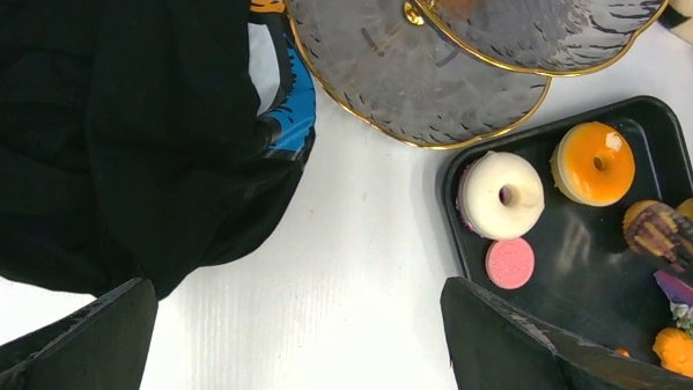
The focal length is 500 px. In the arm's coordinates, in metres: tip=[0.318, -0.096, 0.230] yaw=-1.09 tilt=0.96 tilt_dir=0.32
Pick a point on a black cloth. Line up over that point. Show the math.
Black cloth: at (37, 119)
Going straight down, the gripper lands at: (233, 269)
Error right in the image ≈ -0.118 m
Error up in the image ≈ 0.090 m
Image right, in the arm's axes = (cos(yaw), sin(yaw)) = (cos(-1.09), sin(-1.09)) = (0.462, -0.887)
Image up, in the arm's axes = (-sin(yaw), cos(yaw)) = (0.887, 0.462)
Move = error right × image right + error up × image up = -0.118 × (0.462, -0.887) + 0.090 × (0.887, 0.462) = (0.025, 0.146) m
Goal = tip + move = (0.318, -0.096) + (0.025, 0.146) = (0.343, 0.050) m
Distance to move = √(0.025² + 0.146²) = 0.148 m
Lined up before the move (within 0.02 m)? 0.148 ≥ 0.02, so no
